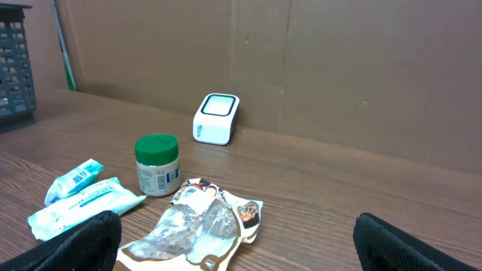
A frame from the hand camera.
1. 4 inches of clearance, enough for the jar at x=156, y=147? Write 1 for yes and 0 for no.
1
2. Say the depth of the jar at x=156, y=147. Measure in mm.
Looks like 369 millimeters.
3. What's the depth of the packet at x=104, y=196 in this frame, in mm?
Its depth is about 345 millimeters.
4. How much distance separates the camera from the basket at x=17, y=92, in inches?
Roughly 22.3 inches.
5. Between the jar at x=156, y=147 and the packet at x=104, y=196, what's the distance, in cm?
Straight line: 9.8 centimeters.
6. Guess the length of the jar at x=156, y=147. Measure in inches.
I make the jar at x=156, y=147 about 3.9 inches.
